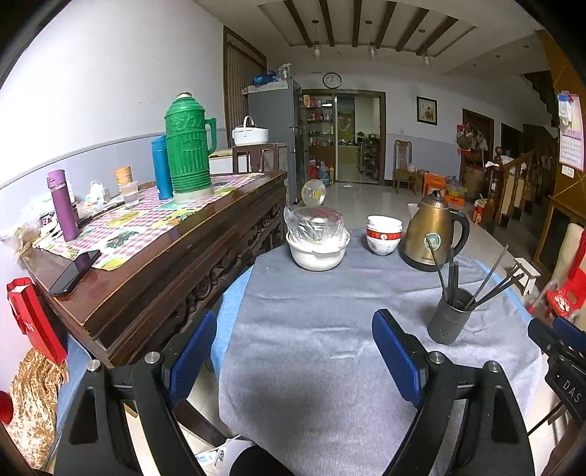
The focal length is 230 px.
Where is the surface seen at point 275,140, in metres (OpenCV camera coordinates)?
(-0.221, -1.489, 2.763)

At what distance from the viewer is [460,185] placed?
11.845ft

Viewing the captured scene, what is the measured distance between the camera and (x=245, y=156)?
5.381 feet

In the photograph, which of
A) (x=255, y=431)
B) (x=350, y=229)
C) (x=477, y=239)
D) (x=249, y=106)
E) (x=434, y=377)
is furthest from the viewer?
(x=249, y=106)

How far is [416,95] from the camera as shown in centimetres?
329.4

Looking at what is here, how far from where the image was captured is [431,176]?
11.683ft

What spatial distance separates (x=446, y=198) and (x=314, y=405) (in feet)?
14.865

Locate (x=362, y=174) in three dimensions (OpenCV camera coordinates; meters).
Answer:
(1.611, -1.768, 4.775)

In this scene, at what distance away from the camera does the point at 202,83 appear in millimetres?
1641

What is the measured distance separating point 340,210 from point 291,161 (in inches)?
36.87

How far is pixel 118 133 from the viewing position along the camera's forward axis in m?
0.936

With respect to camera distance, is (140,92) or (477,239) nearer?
(140,92)

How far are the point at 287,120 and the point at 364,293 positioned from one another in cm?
277.3

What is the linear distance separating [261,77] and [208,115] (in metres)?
1.087

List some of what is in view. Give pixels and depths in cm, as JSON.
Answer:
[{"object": "dark wooden sideboard", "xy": [156, 267], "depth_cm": 32.9}, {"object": "dark grey utensil cup", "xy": [449, 317], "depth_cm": 34.2}, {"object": "green thermos", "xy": [187, 150], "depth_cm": 53.8}]

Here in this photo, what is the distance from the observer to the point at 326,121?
415.9cm

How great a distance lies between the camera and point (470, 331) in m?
0.379

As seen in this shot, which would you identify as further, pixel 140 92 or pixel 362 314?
pixel 140 92
